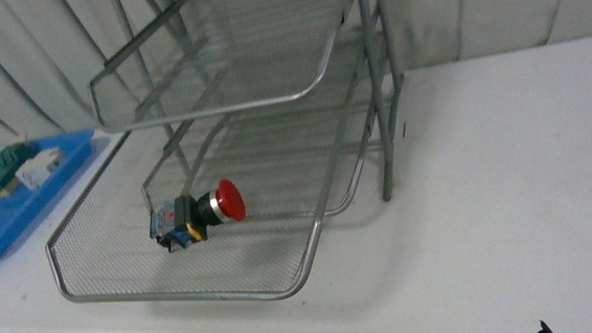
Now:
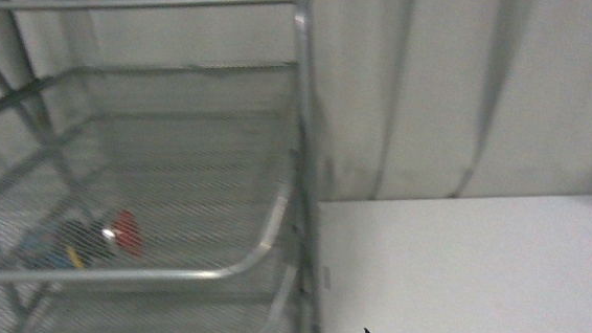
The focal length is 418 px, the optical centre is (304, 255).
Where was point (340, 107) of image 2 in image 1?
out of view
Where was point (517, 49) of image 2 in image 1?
out of view
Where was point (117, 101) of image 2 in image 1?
[230, 5]
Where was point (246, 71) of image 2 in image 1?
out of view
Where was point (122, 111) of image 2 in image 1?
[234, 13]
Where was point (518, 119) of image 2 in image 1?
out of view
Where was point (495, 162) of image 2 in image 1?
out of view
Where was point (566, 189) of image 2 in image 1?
out of view
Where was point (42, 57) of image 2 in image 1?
out of view
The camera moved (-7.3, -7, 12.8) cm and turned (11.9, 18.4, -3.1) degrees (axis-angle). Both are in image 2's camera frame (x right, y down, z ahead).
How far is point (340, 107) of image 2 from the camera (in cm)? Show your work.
Match in image 1: out of view, so can't triangulate
Depth by eye ~ 46.5 cm
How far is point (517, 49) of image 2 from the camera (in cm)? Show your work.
Match in image 1: out of view, so can't triangulate
Depth by eye ~ 42.8 cm
